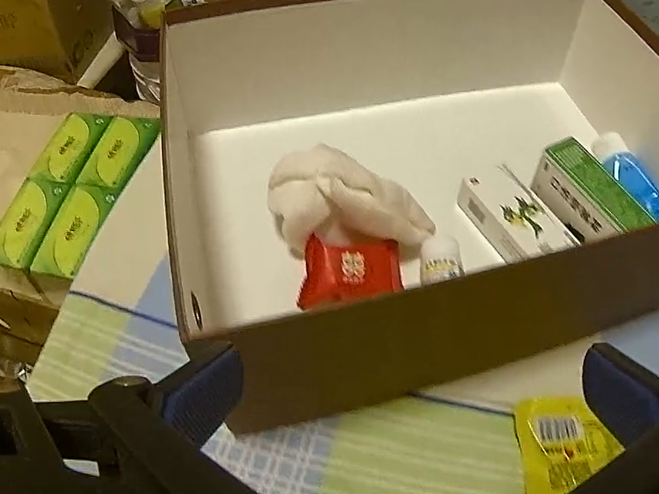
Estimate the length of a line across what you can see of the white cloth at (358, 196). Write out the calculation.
True size ~ 8.9 cm
Edges: (267, 203), (409, 193)
Apparent size = sqrt((409 - 267)**2 + (203 - 193)**2) = 142 px
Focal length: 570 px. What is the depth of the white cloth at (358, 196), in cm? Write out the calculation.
Depth = focal length * true size / apparent size = 570 * 8.9 / 142 = 35.7 cm
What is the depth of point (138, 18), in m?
0.893
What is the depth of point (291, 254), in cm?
36.8
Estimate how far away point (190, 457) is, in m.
0.071
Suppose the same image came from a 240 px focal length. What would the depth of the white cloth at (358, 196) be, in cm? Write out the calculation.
Depth = focal length * true size / apparent size = 240 * 8.9 / 142 = 15.0 cm
